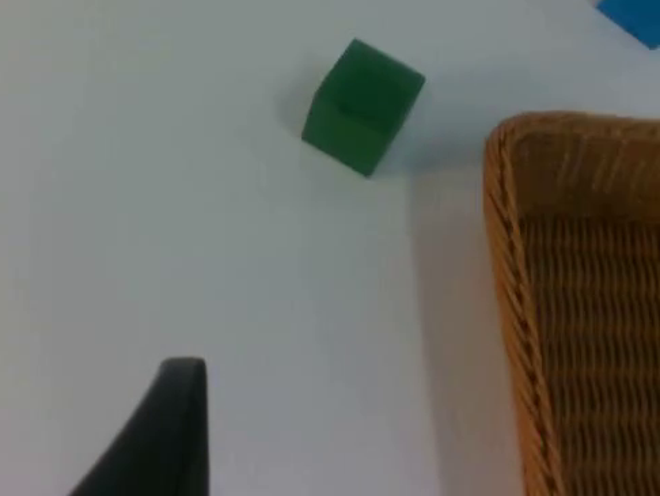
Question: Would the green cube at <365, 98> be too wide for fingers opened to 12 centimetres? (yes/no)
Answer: No.

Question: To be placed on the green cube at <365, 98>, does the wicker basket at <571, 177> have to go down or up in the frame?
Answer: Up.

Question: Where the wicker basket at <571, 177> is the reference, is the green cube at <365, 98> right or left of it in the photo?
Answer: Left.

